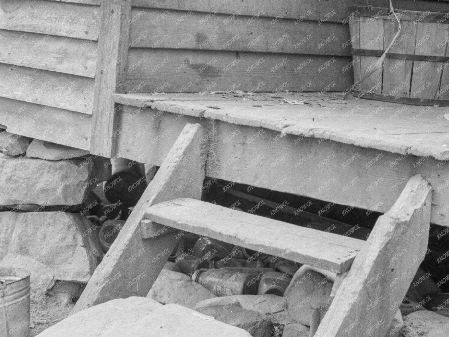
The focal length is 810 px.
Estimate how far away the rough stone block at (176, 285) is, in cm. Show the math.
Edges: (159, 274), (213, 298)
Physical size: about 30.6 cm
Apparent size = sqrt((213 - 159)^2 + (298 - 274)^2) = 59 px
Depth = focal length * physical size / apparent size = 810 * 30.6 / 59 = 420.1 cm
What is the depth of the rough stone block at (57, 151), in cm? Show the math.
Edges: (28, 146), (87, 155)
Physical size: about 35.3 cm
Apparent size = sqrt((87 - 28)^2 + (155 - 146)^2) = 60 px
Depth = focal length * physical size / apparent size = 810 * 35.3 / 60 = 476.5 cm
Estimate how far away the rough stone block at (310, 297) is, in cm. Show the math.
Edges: (307, 266), (307, 326)
Physical size: about 27.0 cm
Apparent size = 326 - 266 = 60 px
Depth = focal length * physical size / apparent size = 810 * 27.0 / 60 = 364.5 cm
